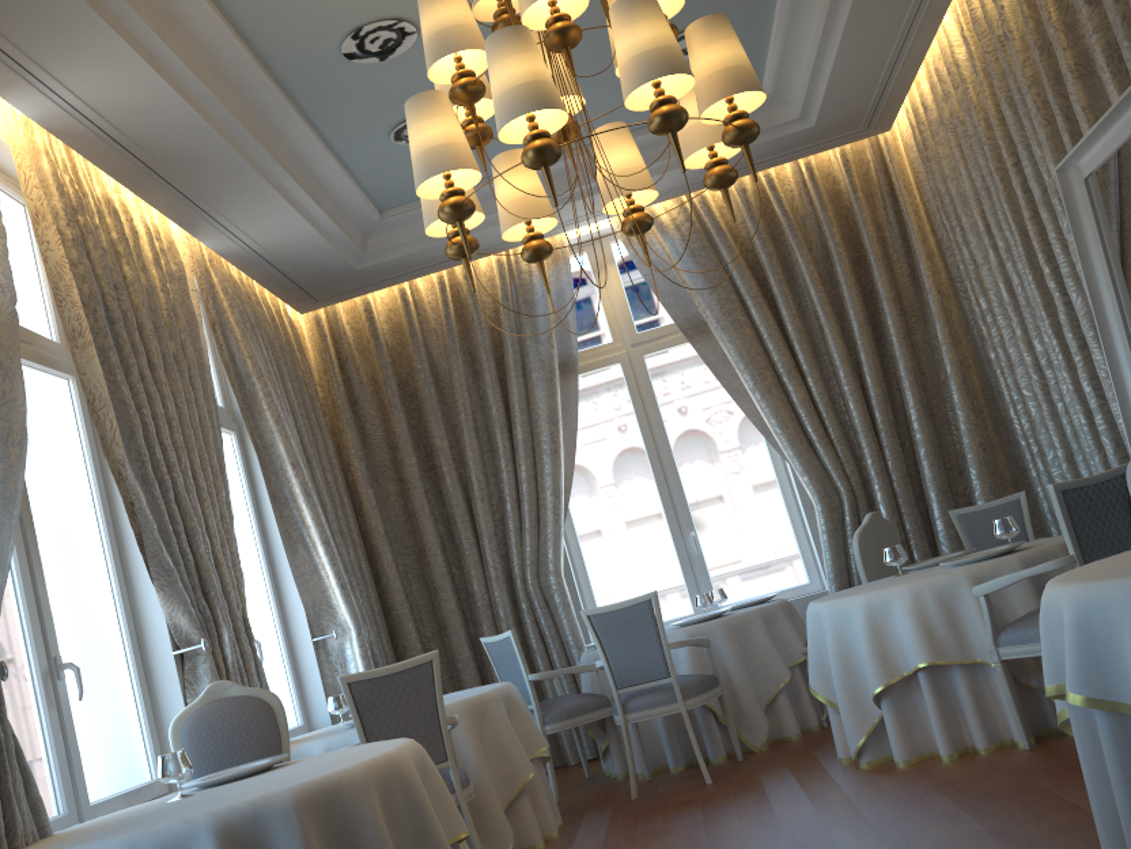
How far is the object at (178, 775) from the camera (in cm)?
436.2
